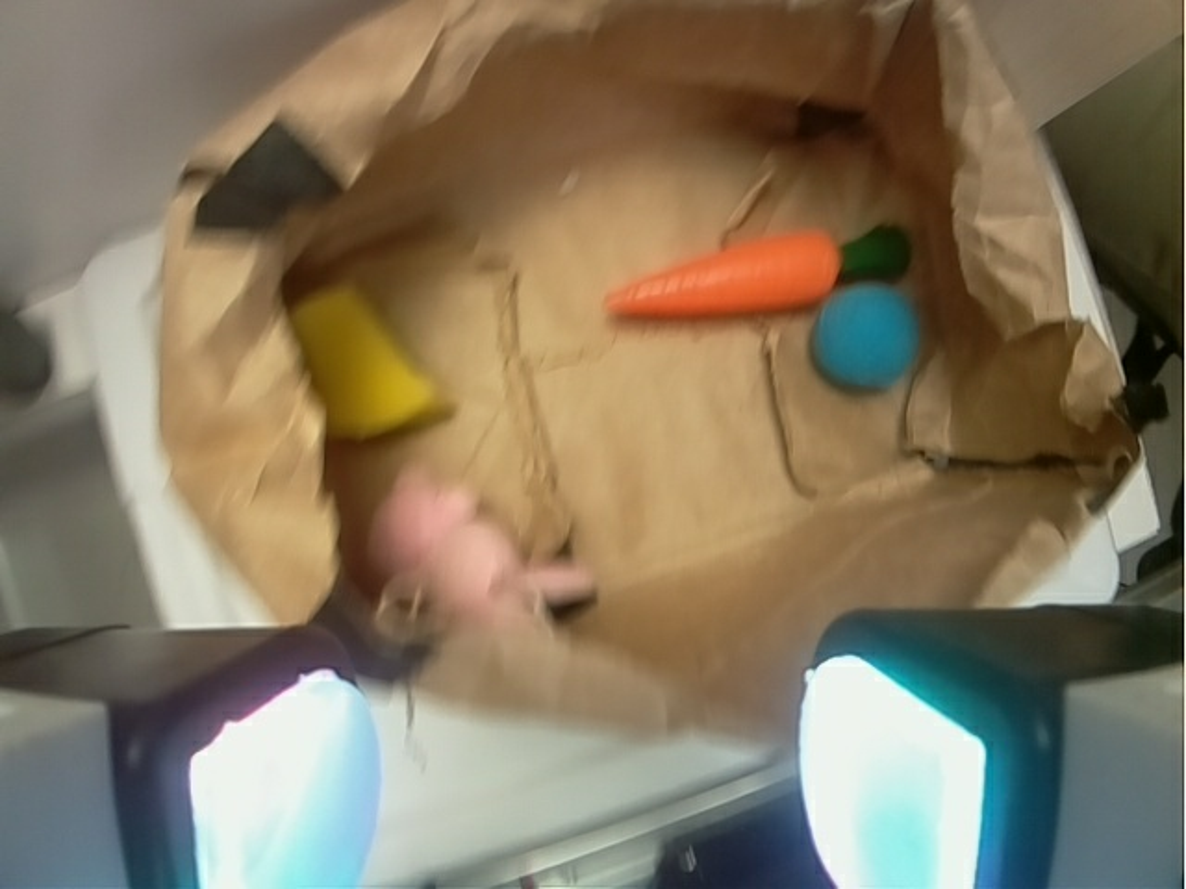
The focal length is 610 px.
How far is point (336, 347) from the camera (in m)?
0.230
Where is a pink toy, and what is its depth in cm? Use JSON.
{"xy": [454, 541], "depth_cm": 20.2}
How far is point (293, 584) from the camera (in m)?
0.138
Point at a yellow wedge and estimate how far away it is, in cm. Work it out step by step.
Pixel: (362, 365)
Endpoints: (344, 286), (393, 432)
Apparent size = sqrt((393 - 344)^2 + (432 - 286)^2) = 154 px
Physical size ≈ 5.9 cm
Distance from the camera = focal length * physical size / apparent size = 610 * 5.9 / 154 = 23.4 cm
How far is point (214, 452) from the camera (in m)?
0.154
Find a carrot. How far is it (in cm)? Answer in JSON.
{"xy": [731, 278], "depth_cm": 24.1}
